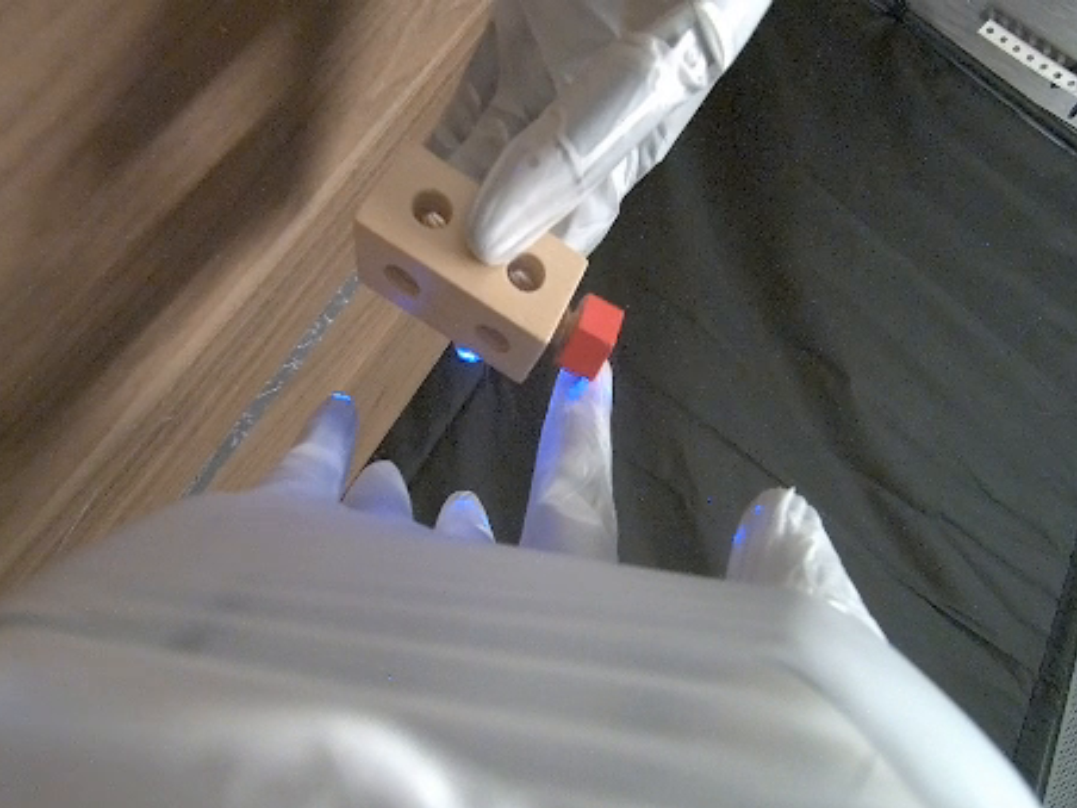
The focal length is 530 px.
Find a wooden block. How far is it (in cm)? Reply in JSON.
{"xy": [494, 306], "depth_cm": 12.0}
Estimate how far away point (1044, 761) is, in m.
0.61
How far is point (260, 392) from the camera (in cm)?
32.2
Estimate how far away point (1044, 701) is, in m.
0.63
